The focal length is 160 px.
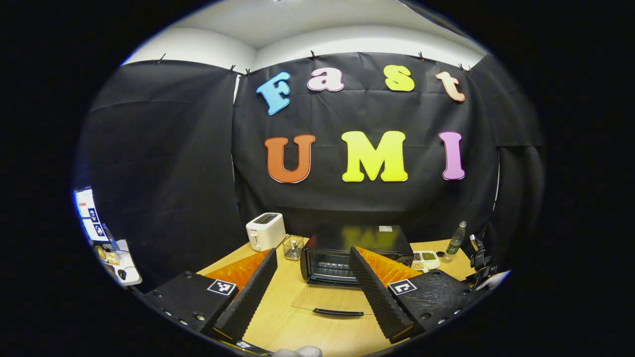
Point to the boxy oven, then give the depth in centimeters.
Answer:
[350, 239], 43.9 centimeters

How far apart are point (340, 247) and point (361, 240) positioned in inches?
2.90

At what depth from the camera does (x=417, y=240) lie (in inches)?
26.21

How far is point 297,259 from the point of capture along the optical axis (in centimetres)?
56.2

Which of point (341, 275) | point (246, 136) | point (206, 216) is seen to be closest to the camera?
point (341, 275)

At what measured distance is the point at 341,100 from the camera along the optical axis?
709 mm

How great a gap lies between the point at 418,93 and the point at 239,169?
114.7 centimetres

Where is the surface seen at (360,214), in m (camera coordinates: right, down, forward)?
(0.214, 0.175, 0.724)

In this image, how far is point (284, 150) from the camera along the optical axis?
2.680ft

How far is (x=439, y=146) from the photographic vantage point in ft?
1.904

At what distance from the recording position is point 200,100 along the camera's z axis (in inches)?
24.92

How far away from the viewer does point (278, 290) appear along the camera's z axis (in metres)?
0.389

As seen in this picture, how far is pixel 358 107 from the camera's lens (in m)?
0.693

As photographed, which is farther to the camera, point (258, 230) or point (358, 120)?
point (358, 120)

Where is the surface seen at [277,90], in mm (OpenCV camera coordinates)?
(-234, -642, 795)

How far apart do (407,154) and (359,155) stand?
23.2 cm

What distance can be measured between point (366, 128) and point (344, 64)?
1.651 ft

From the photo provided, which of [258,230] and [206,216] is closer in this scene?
[258,230]
